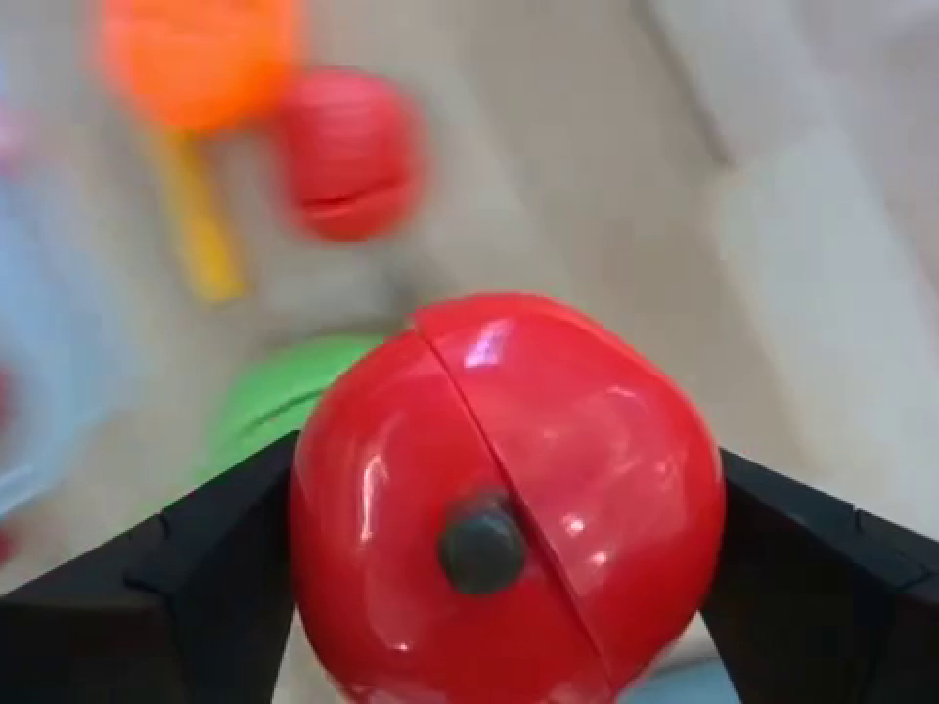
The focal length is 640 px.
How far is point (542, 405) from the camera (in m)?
0.069
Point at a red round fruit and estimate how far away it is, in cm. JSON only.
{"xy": [497, 497], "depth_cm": 6.7}
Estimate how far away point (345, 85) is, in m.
0.171
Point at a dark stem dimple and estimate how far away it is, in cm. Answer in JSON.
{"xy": [482, 548], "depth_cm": 6.4}
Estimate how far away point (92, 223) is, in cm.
22.2
